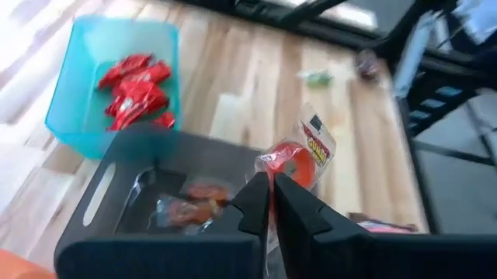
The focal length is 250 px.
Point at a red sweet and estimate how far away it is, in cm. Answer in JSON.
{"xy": [137, 61], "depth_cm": 35.8}
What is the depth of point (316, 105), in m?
0.422
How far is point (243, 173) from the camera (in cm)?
27.6
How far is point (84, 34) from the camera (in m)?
0.330
